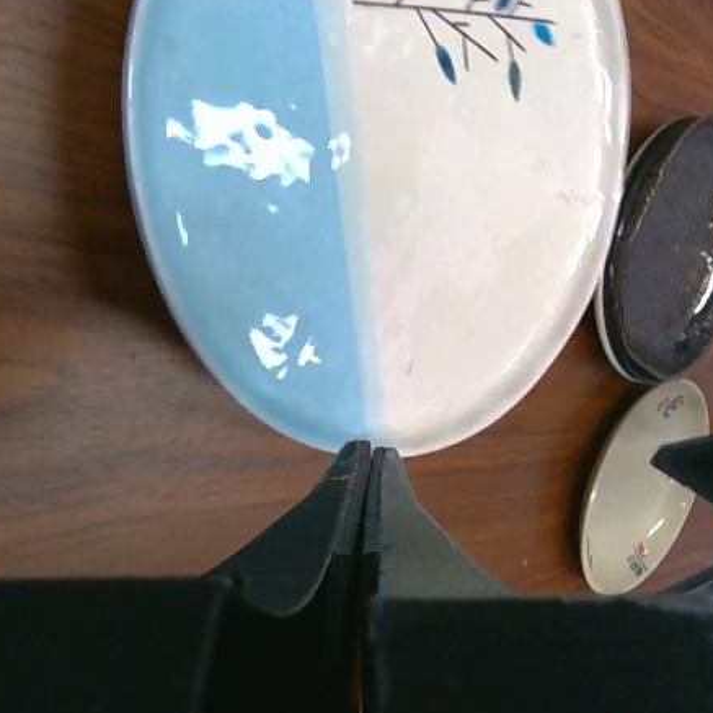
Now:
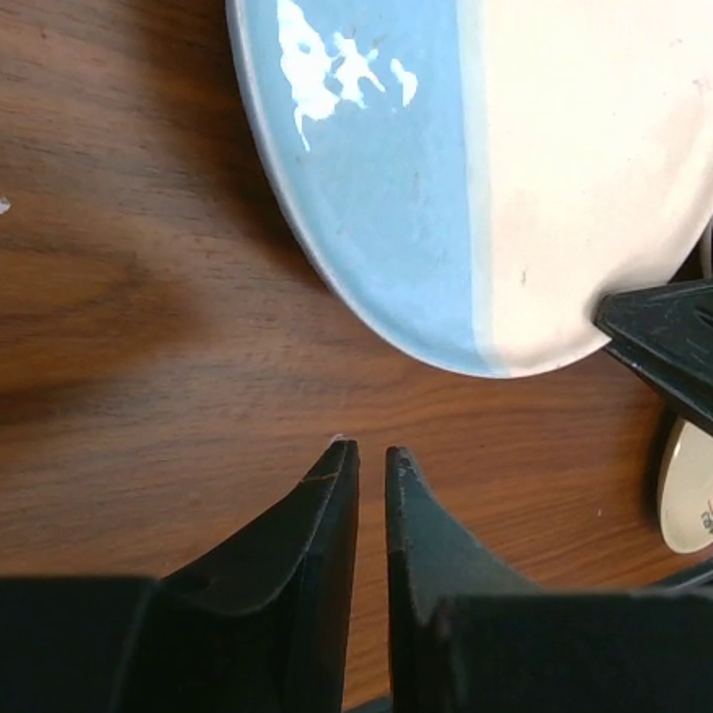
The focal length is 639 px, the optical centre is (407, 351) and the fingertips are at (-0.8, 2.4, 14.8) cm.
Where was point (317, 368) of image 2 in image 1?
[238, 448]
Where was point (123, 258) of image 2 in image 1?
[54, 365]
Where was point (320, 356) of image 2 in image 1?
[240, 437]
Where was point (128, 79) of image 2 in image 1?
[56, 217]
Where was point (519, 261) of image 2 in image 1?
[404, 355]
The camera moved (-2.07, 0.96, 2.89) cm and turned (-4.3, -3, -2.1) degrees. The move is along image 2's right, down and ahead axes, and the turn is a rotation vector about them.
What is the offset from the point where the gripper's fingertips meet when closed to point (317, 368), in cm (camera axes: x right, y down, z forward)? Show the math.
Match in image 1: (238, 448)
Lens distortion: small
Corrected for the turn = (238, 448) rotated by (4.3, 3, 2.1) degrees = (272, 393)
Disparity in x = 272 - 317 = -45 px
Pixels from centre = 272 - 407 = -135 px
Depth = (focal length * move right - pixels from centre * move ahead) / disparity = (639 * (-2.07) - (-135) * 2.89) / (-45) = (-1322.73 - (-390.15)) / (-45) = -932.58 / (-45) = 20.7 cm
Right of the camera = (x - centre x) * depth / focal length = (317 - 407) * 20.7 / 639 = -2.9 cm
Down from the camera = (y - centre y) * depth / focal length = (368 - 351) * 20.7 / 639 = 0.6 cm
From the fingertips = (right, down, depth) - fingertips = (-2.9, 0.6, 20.7) - (-0.8, 2.4, 14.8) = (-2.1, -1.8, 5.9) cm
Would the fingertips close on that exact spot? no
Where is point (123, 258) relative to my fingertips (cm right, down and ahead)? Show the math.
Match in image 1: (54, 365)
Lens distortion: small
Corrected for the turn = (54, 365) rotated by (4.3, 3, 2.1) degrees = (96, 305)
Disparity in y = 305 - 258 = 47 px
Pixels from centre = 305 - 351 = -46 px
Depth = (focal length * move down - pixels from centre * move ahead) / disparity = (639 * 0.96 - (-46) * 2.89) / 47 = (613.44 - (-132.94)) / 47 = 746.38 / 47 = 15.9 cm
Right of the camera = (x - centre x) * depth / focal length = (123 - 407) * 15.9 / 639 = -7.1 cm
Down from the camera = (y - centre y) * depth / focal length = (258 - 351) * 15.9 / 639 = -2.3 cm
From the fingertips = (right, down, depth) - fingertips = (-7.1, -2.3, 15.9) - (-0.8, 2.4, 14.8) = (-6.3, -4.7, 1.1) cm
Would the fingertips close on that exact spot? no
